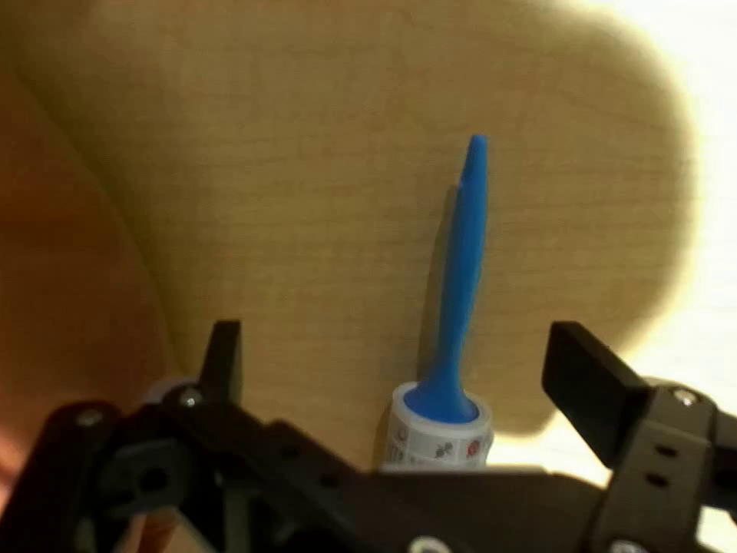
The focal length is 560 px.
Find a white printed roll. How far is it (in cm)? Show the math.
Position in the image: (430, 446)
Edges: (388, 424), (493, 438)
Size in the image = sqrt((493 - 388)^2 + (438 - 424)^2) = 106 px
Physical size: about 3.3 cm
Distance = focal length * physical size / size in the image = 560 * 3.3 / 106 = 17.4 cm
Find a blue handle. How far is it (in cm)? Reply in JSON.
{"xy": [437, 400], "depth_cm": 18.9}
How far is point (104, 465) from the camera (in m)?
0.098
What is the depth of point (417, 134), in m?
0.180
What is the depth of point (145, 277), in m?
0.178
